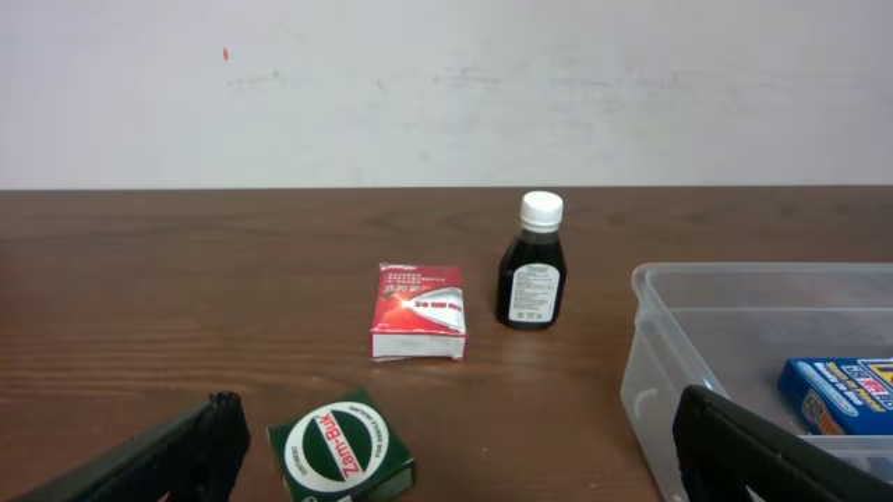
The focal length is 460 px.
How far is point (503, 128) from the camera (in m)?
0.579
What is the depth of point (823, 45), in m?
0.559
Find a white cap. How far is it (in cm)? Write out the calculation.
Pixel: (540, 202)
Edge pixels: (542, 191), (542, 232)
Span in pixels = 232 − 191 = 41 px
True span ≈ 3.0 cm
Depth = focal length × true span / span in pixels = 460 × 3.0 / 41 = 33.7 cm
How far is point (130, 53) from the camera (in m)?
0.498
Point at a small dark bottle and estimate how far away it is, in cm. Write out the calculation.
Pixel: (532, 265)
Edge pixels: (526, 330), (541, 191)
Span in pixels = √((541 − 526)² + (330 − 191)²) = 140 px
True span ≈ 11.4 cm
Depth = focal length × true span / span in pixels = 460 × 11.4 / 140 = 37.5 cm
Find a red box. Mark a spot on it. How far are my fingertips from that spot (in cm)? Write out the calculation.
Where the fingertips would meet: at (445, 412), depth ≈ 9.5 cm
Red box: at (420, 306), depth ≈ 34.4 cm
Forward = object depth − fingertip depth = 34.4 − 9.5 = 24.9 cm
Right of the fingertips ≈ -2.1 cm
Down from the fingertips ≈ 0.7 cm
Total distance = √(forward² + right² + down²) = √(24.9² + (-2.1)² + 0.7²) = 25.0 cm
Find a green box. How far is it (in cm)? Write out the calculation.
Pixel: (345, 459)
Edge pixels: (287, 481), (396, 435)
Span in pixels = √((396 − 287)² + (481 − 435)²) = 118 px
True span ≈ 5.9 cm
Depth = focal length × true span / span in pixels = 460 × 5.9 / 118 = 23.0 cm
